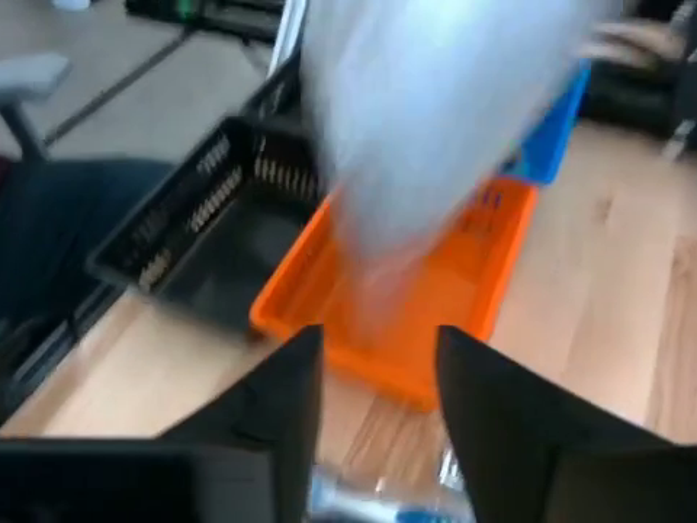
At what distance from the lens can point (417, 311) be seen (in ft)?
0.963

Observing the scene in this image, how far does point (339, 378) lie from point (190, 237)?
0.147 meters

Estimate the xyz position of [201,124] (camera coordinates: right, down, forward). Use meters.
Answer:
(-0.527, -0.490, 1.665)

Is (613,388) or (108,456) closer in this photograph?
(108,456)

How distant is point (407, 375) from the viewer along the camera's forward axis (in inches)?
10.57

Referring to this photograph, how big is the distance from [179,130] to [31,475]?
5.850 feet

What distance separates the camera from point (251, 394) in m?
0.070

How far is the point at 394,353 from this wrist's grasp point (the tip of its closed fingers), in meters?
0.172

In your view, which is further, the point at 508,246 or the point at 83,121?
the point at 83,121

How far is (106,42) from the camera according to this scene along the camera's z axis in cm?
205.6

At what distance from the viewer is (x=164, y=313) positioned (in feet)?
0.994

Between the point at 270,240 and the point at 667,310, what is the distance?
257 mm

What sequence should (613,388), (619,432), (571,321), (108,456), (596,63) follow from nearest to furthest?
(108,456) → (619,432) → (613,388) → (571,321) → (596,63)

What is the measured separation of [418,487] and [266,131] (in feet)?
0.819

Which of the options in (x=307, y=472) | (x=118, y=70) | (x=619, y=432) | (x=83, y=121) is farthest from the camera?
(x=118, y=70)

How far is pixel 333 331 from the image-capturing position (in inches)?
11.31

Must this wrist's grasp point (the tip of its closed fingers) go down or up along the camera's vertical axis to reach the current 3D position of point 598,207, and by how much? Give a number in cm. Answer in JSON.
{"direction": "up", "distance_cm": 5.8}

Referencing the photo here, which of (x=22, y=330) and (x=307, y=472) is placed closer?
(x=307, y=472)

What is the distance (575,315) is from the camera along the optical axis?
0.289 metres

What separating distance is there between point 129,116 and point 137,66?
0.352 meters

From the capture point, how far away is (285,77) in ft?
1.268

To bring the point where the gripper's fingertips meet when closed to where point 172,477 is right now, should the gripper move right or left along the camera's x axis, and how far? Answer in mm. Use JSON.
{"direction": "left", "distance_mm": 21}

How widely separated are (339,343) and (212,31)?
0.413 m

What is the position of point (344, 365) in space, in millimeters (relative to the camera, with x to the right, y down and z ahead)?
(-2, 49, 224)

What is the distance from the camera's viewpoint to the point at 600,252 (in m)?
0.316

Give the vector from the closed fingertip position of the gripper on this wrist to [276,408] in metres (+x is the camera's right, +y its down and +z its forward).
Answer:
(-0.017, 0.002, -0.044)

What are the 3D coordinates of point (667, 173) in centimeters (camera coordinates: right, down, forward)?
(23.7, -6.5, 35.5)
